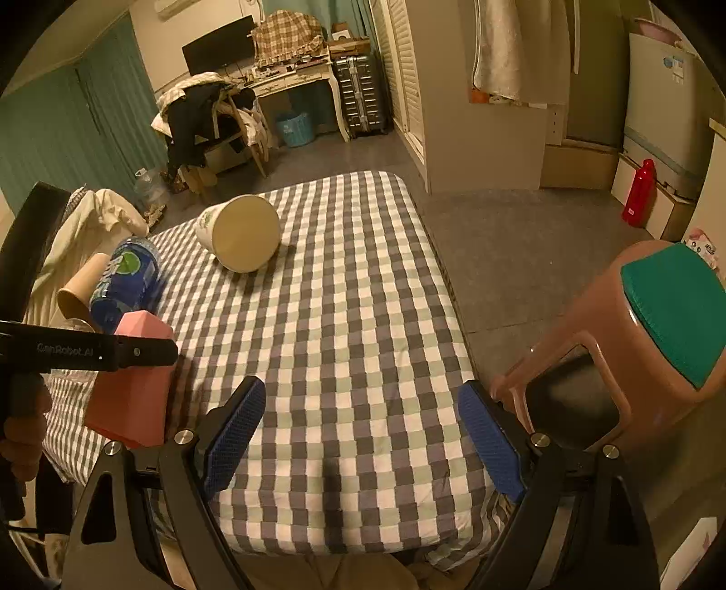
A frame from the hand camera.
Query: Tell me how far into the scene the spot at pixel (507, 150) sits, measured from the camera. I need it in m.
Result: 1.019
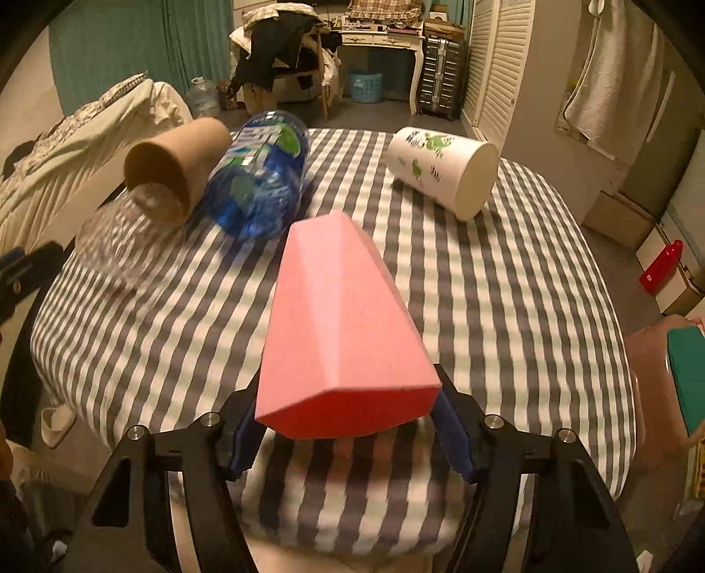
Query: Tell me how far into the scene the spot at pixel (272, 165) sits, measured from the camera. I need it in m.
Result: 0.148
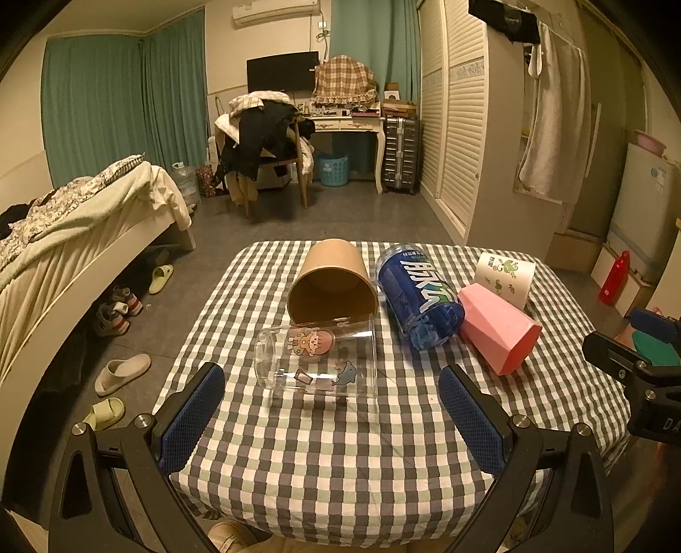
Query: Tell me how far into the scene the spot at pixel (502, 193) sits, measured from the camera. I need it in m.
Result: 1.059
